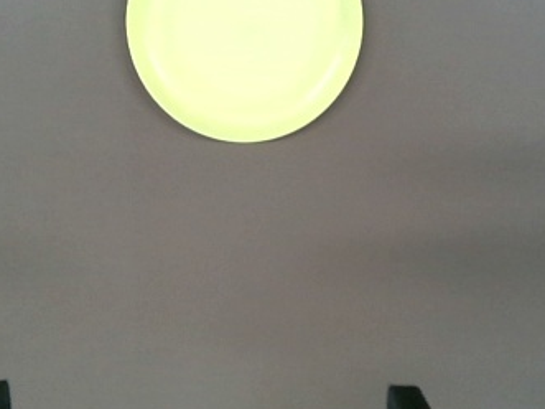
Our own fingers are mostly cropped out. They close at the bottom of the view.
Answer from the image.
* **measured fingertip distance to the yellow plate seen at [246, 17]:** 39.1 cm.
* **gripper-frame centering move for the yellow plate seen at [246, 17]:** Right by 1.3 cm / up by 14.0 cm.
